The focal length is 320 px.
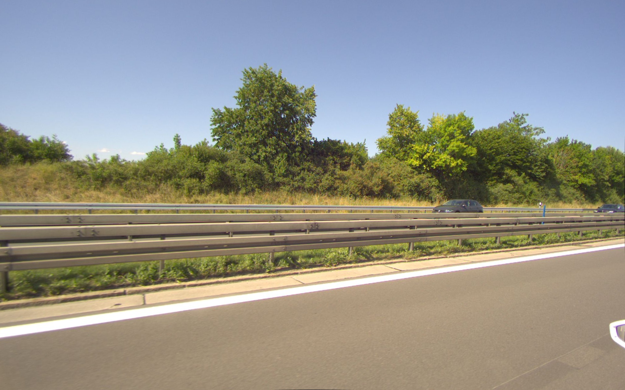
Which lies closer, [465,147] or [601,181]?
[465,147]

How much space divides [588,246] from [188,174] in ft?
76.9

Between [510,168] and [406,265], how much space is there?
4555cm

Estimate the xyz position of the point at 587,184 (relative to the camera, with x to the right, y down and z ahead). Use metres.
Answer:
(49.10, -2.30, 57.79)

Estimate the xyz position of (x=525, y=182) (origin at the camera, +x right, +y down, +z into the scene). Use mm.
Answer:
(30761, -2104, 46772)

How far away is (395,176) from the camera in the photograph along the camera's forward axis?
34.9 m

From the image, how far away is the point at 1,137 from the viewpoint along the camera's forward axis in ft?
66.2

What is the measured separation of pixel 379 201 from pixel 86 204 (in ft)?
74.3

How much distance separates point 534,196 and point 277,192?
4013 cm

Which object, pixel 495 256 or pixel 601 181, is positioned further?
pixel 601 181

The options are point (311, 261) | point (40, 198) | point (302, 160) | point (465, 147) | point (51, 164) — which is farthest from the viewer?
point (465, 147)

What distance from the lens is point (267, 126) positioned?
1118 inches

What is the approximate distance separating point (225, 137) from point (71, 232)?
25.2 m

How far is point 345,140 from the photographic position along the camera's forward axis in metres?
34.2

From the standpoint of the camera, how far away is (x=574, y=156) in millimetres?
55920

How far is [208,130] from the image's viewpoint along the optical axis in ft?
97.1

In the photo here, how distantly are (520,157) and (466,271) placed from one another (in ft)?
156

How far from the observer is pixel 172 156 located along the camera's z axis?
24.3 m

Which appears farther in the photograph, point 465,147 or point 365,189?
point 465,147

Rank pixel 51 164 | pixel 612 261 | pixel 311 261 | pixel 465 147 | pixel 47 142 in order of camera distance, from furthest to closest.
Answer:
pixel 465 147 → pixel 47 142 → pixel 51 164 → pixel 612 261 → pixel 311 261

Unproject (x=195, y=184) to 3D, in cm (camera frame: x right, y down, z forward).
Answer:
(-855, -91, 2302)

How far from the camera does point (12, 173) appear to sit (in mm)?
18882

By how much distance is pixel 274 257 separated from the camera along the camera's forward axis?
6.57m
